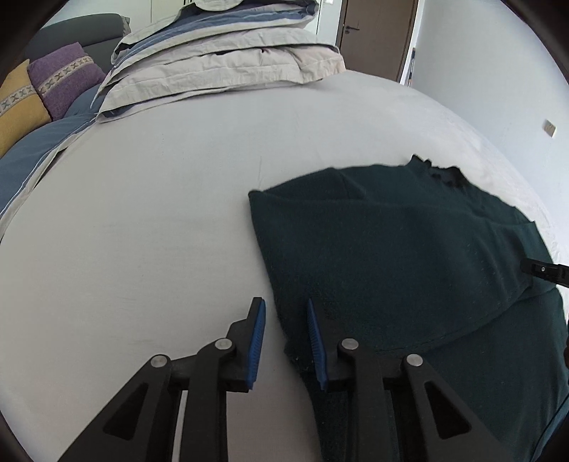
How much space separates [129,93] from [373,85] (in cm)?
84.3

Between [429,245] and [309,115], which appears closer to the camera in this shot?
[429,245]

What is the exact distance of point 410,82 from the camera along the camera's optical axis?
185.6 centimetres

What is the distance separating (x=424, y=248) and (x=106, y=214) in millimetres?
327

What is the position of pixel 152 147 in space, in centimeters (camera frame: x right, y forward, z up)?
(-20.5, 27.3, 15.5)

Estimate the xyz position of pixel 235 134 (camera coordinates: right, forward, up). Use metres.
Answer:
(-0.072, 0.287, 0.163)

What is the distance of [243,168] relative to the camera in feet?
0.778

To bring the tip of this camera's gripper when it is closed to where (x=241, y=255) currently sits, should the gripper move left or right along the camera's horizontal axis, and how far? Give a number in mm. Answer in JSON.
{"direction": "left", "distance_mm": 34}

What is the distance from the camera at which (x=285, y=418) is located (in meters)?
0.101

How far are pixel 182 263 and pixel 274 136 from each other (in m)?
0.222

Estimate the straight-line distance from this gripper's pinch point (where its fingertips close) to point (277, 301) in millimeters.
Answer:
9

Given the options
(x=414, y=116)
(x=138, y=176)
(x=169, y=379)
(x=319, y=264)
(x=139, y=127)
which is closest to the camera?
(x=169, y=379)

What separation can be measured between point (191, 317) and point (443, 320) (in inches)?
7.12

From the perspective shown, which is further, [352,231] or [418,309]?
[352,231]

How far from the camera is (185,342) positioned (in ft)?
0.422

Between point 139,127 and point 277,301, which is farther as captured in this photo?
point 139,127

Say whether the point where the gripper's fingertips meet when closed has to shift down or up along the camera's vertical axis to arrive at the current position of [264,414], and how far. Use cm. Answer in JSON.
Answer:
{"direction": "down", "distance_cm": 6.4}

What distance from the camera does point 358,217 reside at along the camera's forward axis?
0.172 meters

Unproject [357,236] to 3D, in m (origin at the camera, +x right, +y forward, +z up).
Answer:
(0.055, 0.162, 0.008)

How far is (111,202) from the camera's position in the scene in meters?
0.204

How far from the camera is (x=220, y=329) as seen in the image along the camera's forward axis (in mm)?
135

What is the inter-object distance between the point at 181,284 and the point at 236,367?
0.339 ft

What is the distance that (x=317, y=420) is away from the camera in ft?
0.305

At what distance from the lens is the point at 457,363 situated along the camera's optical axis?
107 mm

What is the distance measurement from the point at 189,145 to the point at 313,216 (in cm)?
22.1

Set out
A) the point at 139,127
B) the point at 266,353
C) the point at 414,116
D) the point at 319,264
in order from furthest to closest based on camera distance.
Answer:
the point at 414,116
the point at 139,127
the point at 319,264
the point at 266,353

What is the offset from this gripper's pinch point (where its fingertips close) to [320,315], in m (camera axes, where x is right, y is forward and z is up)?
(0.018, -0.027, 0.002)
